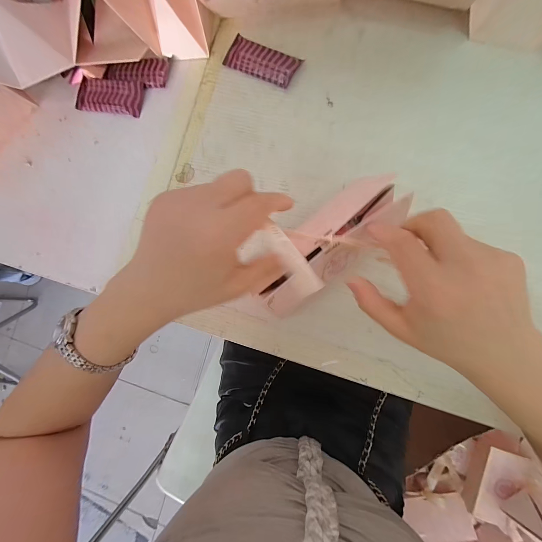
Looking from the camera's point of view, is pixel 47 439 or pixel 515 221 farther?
pixel 515 221

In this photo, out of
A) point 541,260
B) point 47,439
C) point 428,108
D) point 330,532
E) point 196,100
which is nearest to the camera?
point 330,532

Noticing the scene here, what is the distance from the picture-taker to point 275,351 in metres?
0.294

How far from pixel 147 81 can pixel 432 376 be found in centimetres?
50.4

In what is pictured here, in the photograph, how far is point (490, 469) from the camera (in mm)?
564

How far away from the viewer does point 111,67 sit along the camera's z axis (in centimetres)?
34.7

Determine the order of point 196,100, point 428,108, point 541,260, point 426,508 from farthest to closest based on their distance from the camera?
point 426,508 > point 196,100 > point 428,108 > point 541,260

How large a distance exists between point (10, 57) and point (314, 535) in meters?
0.564

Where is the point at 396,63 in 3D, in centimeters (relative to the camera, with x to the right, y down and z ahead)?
(15.1, -25.0, 30.8)

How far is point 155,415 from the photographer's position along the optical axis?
1.102 meters

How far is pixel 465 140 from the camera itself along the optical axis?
291 mm

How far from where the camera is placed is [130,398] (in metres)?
1.051

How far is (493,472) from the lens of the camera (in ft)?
1.838

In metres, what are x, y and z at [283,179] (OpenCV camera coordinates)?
(0.015, -0.112, 0.311)

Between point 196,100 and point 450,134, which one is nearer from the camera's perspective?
point 450,134

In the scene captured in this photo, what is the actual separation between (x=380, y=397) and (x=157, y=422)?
106.4 cm

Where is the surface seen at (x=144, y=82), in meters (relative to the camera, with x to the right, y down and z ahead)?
(-0.170, -0.253, 0.343)

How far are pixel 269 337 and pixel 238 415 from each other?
216 millimetres

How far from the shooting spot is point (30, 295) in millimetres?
1151

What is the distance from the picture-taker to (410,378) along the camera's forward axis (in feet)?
0.895

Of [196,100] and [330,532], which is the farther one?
[196,100]

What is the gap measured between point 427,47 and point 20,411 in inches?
22.02

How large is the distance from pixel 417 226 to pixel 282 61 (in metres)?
0.285
